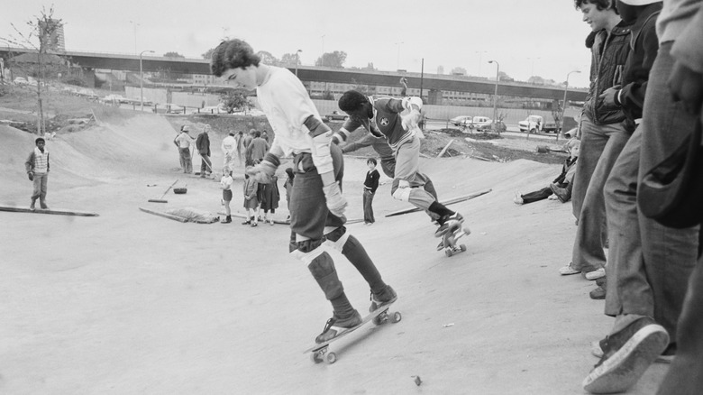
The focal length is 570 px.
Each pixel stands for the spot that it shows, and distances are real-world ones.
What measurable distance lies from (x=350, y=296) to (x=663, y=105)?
14.3 feet

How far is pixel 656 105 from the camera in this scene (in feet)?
7.55

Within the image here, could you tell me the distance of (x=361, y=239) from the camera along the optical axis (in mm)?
11328

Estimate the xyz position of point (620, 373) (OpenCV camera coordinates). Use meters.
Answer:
(1.10, 0.72, 2.31)

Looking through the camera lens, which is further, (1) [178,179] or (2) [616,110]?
(1) [178,179]

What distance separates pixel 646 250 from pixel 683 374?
1.17m

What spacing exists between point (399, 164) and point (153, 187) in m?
15.0

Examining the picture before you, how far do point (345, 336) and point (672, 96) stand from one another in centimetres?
335

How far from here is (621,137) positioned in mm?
3480

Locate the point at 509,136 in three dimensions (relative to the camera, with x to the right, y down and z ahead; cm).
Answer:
(1185, -456, 4247)

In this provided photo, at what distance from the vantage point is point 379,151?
743 centimetres

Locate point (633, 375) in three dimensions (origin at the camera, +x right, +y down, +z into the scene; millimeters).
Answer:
(1141, 721, 2297)

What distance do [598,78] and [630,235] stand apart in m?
1.78

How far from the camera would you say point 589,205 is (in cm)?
390

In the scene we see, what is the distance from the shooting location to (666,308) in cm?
254

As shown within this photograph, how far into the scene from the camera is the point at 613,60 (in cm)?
395

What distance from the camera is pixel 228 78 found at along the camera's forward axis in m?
4.25

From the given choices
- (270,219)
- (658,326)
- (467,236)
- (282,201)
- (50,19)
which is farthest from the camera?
(50,19)

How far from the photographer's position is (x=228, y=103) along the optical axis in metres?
49.4

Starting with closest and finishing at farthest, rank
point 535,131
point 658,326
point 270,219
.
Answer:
point 658,326 < point 270,219 < point 535,131

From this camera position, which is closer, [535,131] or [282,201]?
[282,201]

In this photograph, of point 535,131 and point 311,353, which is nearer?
point 311,353

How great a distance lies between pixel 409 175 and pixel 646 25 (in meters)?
3.74
